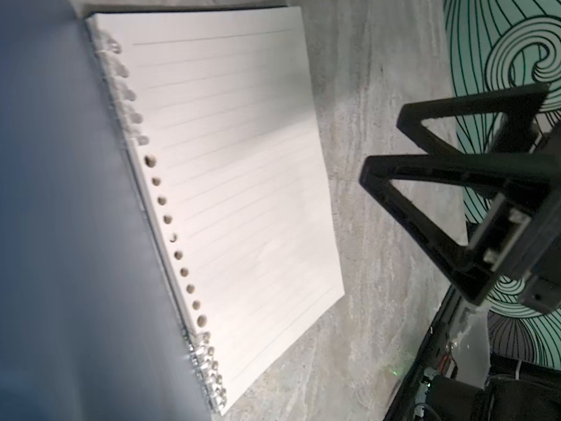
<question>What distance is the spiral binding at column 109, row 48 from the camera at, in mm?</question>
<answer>165 millimeters</answer>
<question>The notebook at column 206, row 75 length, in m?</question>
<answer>0.211 meters</answer>
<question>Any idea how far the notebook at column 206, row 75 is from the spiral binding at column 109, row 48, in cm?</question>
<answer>5.4 centimeters</answer>
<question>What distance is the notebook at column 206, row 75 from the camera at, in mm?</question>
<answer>202 millimeters</answer>
